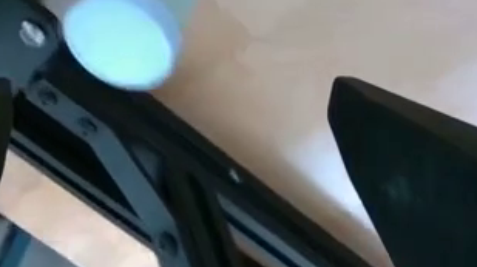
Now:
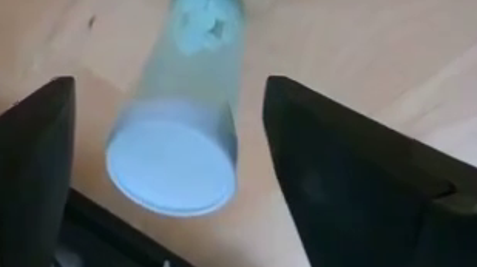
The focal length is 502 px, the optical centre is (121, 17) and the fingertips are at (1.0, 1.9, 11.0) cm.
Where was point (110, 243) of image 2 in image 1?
[180, 146]
